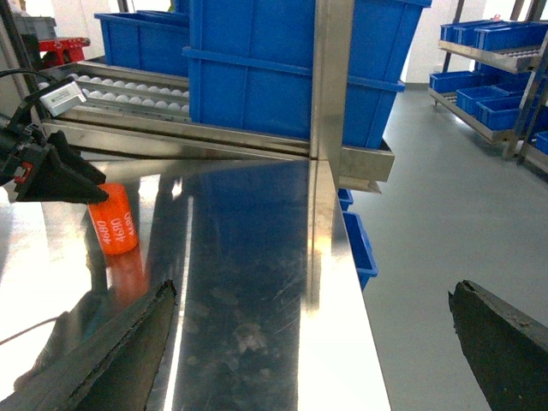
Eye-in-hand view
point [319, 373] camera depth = 11.9 inches
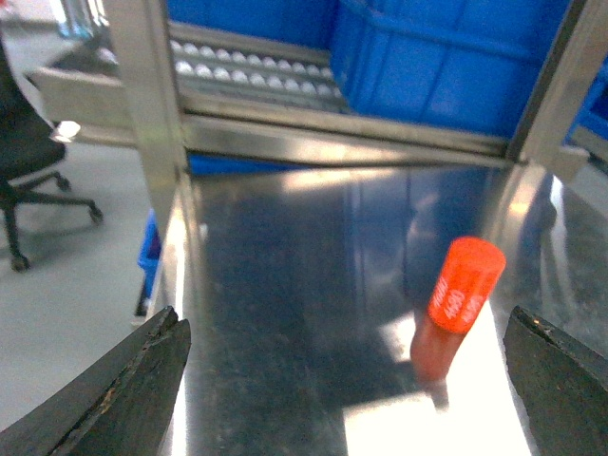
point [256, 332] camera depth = 14.1 inches
